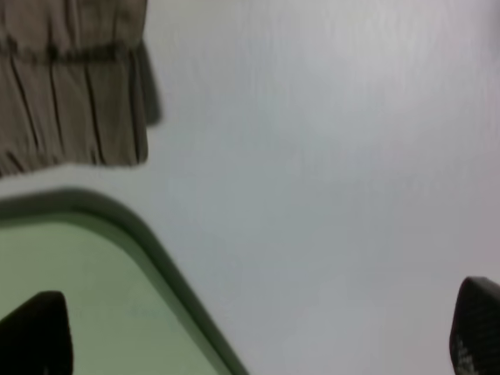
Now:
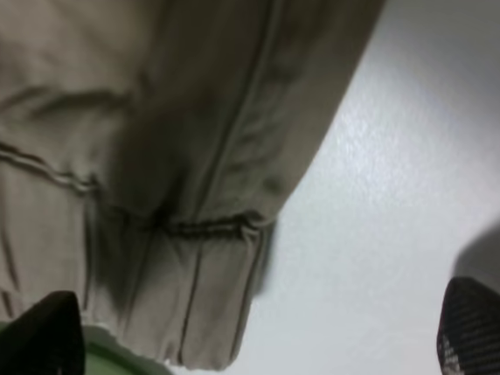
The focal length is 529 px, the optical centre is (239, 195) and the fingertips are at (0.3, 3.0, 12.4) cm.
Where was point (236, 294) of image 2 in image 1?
[123, 102]
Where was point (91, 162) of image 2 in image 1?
[3, 24]
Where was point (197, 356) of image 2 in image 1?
[113, 156]
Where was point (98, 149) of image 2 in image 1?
[4, 12]
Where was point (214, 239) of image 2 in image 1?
[94, 61]
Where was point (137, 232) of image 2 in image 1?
[42, 66]
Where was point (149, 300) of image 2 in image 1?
[67, 117]
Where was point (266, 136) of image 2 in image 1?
out of view
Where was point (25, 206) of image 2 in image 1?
out of view
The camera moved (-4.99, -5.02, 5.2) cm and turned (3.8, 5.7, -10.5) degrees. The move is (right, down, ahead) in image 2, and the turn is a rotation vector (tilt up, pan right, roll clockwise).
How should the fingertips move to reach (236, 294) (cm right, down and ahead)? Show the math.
In image 1: (123, 102)
Lens distortion: small
Without the rotation = (123, 102) rotated by (-3.8, -5.7, 10.5) degrees = (84, 111)
Parallax in y = 111 − 294 = -183 px
Pixels from centre = 111 − 195 = -84 px
Depth = (focal length × move down − pixels from centre × move ahead) / parallax = (529 × (-5.02) − (-84) × 5.2) / (-183) = (-2655.58 − (-436.8)) / (-183) = -2218.78 / (-183) = 12.1 cm
Right of the camera = (x − centre x) × depth / focal length = (236 − 239) × 12.1 / 529 = -0.1 cm
Down from the camera = (y − centre y) × depth / focal length = (294 − 195) × 12.1 / 529 = 2.3 cm
Offset = (right, down, depth) − fingertips = (-0.1, 2.3, 12.1) − (0.3, 3.0, 12.4) = (-0.4, -0.7, -0.3) cm
Is that point where the fingertips would close? yes
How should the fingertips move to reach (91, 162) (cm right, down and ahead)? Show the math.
In image 1: (3, 24)
Lens distortion: small
Without the rotation = (3, 24) rotated by (-3.8, -5.7, 10.5) degrees = (-23, 9)
Parallax in y = 9 − 162 = -153 px
Pixels from centre = 9 − 195 = -186 px
Depth = (focal length × move down − pixels from centre × move ahead) / parallax = (529 × (-5.02) − (-186) × 5.2) / (-153) = (-2655.58 − (-967.2)) / (-153) = -1688.38 / (-153) = 11.0 cm
Right of the camera = (x − centre x) × depth / focal length = (91 − 239) × 11.0 / 529 = -3.1 cm
Down from the camera = (y − centre y) × depth / focal length = (162 − 195) × 11.0 / 529 = -0.7 cm
Offset = (right, down, depth) − fingertips = (-3.1, -0.7, 11.0) − (0.3, 3.0, 12.4) = (-3.4, -3.7, -1.4) cm
Is that point where the fingertips would close? no
